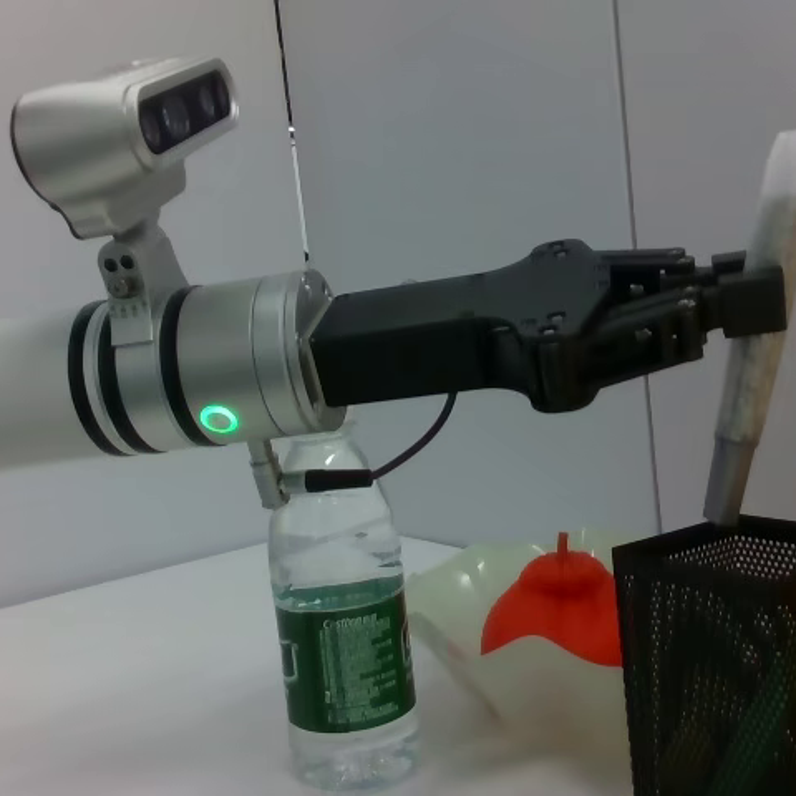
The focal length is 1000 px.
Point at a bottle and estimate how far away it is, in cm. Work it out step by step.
Location: (337, 571)
Endpoints: (281, 645), (406, 633)
Size in pixels = √((406 - 281)² + (645 - 633)²) = 126 px
Physical size ≈ 5.5 cm
Depth = focal length × physical size / size in pixels = 1000 × 5.5 / 126 = 43.7 cm
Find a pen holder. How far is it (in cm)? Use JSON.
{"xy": [760, 642], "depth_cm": 32.3}
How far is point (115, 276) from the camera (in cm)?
36.1
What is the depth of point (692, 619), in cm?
34.4
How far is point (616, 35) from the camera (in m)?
0.629
